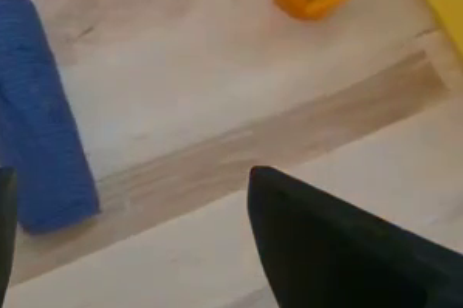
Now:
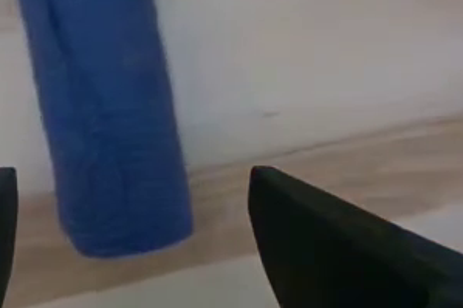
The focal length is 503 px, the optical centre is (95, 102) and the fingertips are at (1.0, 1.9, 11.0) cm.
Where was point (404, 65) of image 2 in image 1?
[221, 95]
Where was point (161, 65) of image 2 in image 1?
[67, 107]
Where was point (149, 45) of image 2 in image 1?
[58, 95]
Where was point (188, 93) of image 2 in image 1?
[87, 129]
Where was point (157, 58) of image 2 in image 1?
[64, 102]
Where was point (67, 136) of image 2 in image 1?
[11, 154]
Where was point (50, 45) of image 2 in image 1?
out of view
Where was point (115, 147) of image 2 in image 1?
[44, 157]
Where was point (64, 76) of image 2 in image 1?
[6, 117]
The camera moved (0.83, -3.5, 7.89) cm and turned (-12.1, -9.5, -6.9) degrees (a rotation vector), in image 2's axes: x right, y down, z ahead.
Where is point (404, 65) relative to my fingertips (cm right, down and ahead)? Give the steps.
Same point in image 1: (221, 95)
Lens distortion: small
Without the rotation = (221, 95) rotated by (12.1, 9.5, 6.9) degrees = (325, 5)
Shift in x = 325 - 404 = -79 px
Pixels from centre = 325 - 95 = 230 px
Depth = (focal length * move right - pixels from centre * move ahead) / shift = (503 * 0.83 - 230 * 7.89) / (-79) = (417.49 - 1814.7) / (-79) = -1397.21 / (-79) = 17.7 cm
Right of the camera = (x - centre x) * depth / focal length = (404 - 95) * 17.7 / 503 = 10.9 cm
Down from the camera = (y - centre y) * depth / focal length = (65 - 102) * 17.7 / 503 = -1.3 cm
From the fingertips = (right, down, depth) - fingertips = (10.9, -1.3, 17.7) - (1.0, 1.9, 11.0) = (9.9, -3.2, 6.7) cm
Between the fingers? no
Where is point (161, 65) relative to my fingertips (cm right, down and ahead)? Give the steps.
Same point in image 1: (67, 107)
Lens distortion: small
Without the rotation = (67, 107) rotated by (12.1, 9.5, 6.9) degrees = (157, 1)
Shift in y = 1 - 65 = -64 px
Pixels from centre = 1 - 102 = -101 px
Depth = (focal length * move down - pixels from centre * move ahead) / shift = (503 * (-3.5) - (-101) * 7.89) / (-64) = (-1760.5 - (-796.89)) / (-64) = -963.61 / (-64) = 15.1 cm
Right of the camera = (x - centre x) * depth / focal length = (161 - 95) * 15.1 / 503 = 2.0 cm
Down from the camera = (y - centre y) * depth / focal length = (65 - 102) * 15.1 / 503 = -1.1 cm
From the fingertips = (right, down, depth) - fingertips = (2.0, -1.1, 15.1) - (1.0, 1.9, 11.0) = (1.0, -3.0, 4.1) cm
Between the fingers? no
